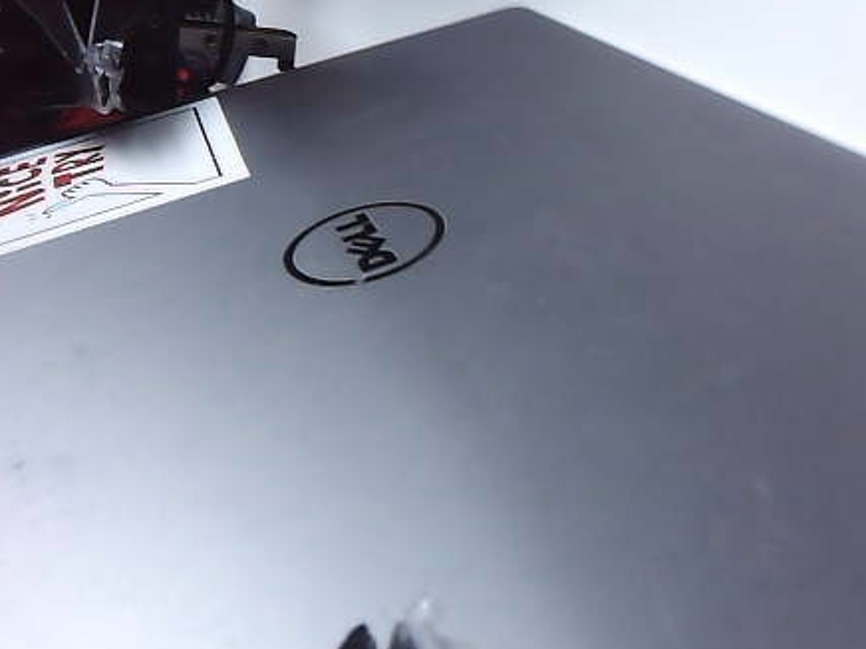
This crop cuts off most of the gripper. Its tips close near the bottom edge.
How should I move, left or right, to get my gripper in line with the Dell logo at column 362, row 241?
Left.
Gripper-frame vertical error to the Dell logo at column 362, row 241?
3.3 centimeters down.
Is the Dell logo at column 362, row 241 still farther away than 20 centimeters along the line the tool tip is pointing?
No.
